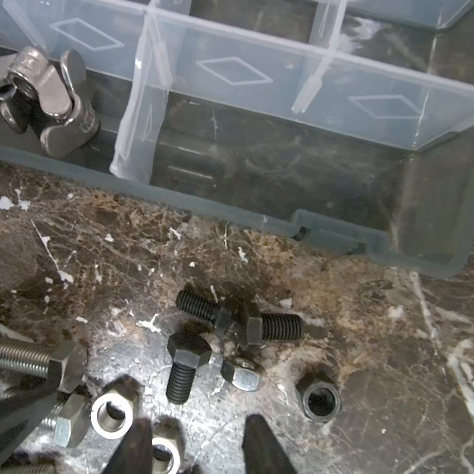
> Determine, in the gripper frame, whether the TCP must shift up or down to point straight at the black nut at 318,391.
down
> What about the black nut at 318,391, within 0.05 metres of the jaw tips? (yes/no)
no
